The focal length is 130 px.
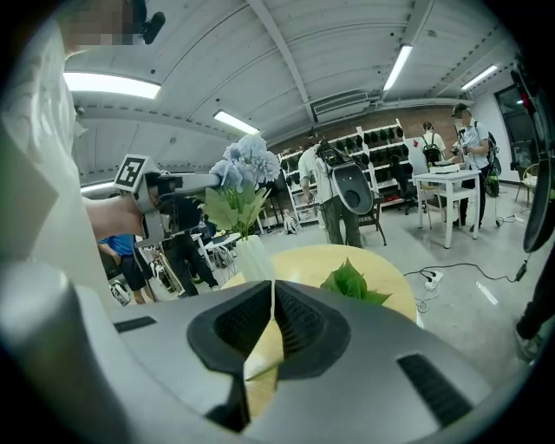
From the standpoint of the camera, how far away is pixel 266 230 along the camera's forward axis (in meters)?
4.176

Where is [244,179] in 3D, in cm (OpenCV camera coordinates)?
(-5.3, -6.2, 20.8)

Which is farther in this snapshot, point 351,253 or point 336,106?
point 336,106

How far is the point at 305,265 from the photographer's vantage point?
46.6 centimetres

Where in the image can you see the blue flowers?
[249,160]

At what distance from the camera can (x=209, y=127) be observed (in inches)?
91.53

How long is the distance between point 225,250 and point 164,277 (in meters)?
1.229

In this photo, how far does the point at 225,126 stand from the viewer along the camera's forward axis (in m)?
2.516

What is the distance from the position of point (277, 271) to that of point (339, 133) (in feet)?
12.269

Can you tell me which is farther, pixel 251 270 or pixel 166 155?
pixel 166 155

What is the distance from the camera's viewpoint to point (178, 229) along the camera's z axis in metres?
0.215

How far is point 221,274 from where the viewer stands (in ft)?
6.921

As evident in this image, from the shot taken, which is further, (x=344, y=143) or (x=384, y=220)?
(x=344, y=143)

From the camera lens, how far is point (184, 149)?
2715 mm

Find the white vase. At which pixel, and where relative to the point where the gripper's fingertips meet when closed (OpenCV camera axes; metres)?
(253,257), offset (-0.037, 0.027, 0.135)

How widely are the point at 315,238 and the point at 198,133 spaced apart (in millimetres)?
3142

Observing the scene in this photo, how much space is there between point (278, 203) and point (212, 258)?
2.303 meters

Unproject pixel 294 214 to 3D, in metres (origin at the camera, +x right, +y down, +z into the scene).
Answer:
(0.518, -0.052, 3.750)

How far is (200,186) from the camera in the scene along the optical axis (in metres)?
0.194
